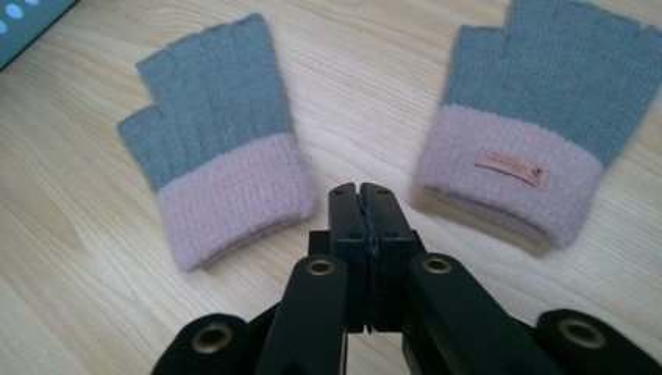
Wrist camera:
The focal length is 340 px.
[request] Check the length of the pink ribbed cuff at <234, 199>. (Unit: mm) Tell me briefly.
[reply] Roughly 83 mm.
